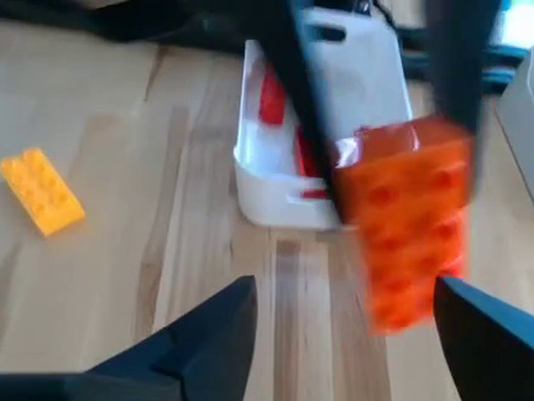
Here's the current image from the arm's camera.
Q: What is the current distance between the fingertips and the white tray at pixel (357, 62)?
A: 37.3 centimetres
Q: How far away along the pointing direction is the orange-yellow block at pixel (38, 187) from the gripper fingertips?
A: 19.0 centimetres
Q: Tell me which way, left or right, the TCP should go for the orange-yellow block at pixel (38, 187).
A: Left
